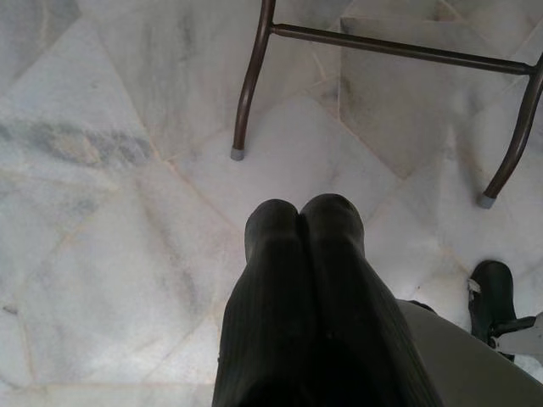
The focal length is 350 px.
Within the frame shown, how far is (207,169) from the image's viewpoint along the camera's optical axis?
665 millimetres

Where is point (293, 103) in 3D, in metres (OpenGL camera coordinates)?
(0.038, 0.190, -0.662)

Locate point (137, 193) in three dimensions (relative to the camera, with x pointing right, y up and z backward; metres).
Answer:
(-0.264, 0.019, -0.674)

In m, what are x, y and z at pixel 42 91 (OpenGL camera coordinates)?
(-0.468, 0.227, -0.702)

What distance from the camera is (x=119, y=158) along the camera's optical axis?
686 mm

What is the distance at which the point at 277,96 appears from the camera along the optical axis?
0.66 metres

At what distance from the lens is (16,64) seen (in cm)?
71.1

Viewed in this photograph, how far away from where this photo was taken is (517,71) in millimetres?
535

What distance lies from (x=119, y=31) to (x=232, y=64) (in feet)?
0.81

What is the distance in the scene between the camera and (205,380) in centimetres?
64.1

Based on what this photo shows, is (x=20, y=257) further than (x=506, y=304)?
Yes

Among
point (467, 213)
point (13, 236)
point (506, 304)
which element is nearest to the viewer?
point (506, 304)

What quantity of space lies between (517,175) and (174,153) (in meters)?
0.64

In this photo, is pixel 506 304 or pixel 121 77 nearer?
pixel 506 304

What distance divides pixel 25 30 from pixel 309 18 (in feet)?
1.91

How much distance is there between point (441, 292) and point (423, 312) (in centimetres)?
50.7

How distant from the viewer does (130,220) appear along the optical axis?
671 mm

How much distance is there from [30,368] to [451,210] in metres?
0.85

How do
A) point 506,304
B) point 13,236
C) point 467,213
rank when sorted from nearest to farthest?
point 506,304 → point 467,213 → point 13,236

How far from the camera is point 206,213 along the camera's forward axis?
66.0cm

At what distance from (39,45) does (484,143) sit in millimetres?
899

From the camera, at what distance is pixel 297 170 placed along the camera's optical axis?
0.65m
